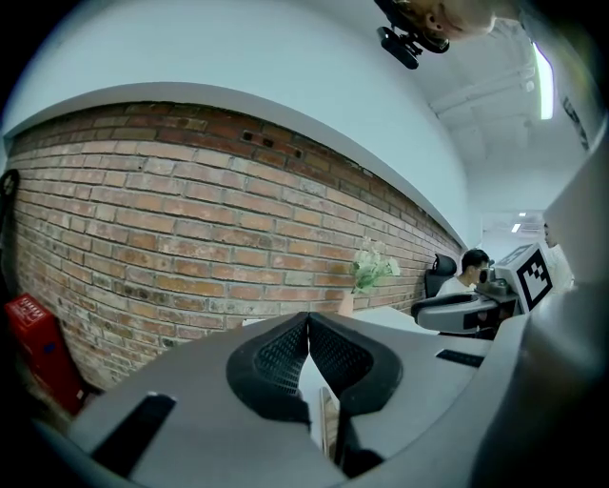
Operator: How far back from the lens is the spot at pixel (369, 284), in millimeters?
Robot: It's 508 millimeters away.
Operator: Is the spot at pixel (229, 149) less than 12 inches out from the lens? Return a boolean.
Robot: False
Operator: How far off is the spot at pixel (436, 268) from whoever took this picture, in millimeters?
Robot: It's 929 millimeters away.
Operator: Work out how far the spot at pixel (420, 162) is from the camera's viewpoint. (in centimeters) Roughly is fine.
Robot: Around 63 centimeters.
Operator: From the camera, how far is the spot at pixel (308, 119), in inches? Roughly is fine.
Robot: 14 inches from the camera.
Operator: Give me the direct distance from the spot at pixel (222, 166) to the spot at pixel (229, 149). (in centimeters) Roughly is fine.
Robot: ~7 centimeters
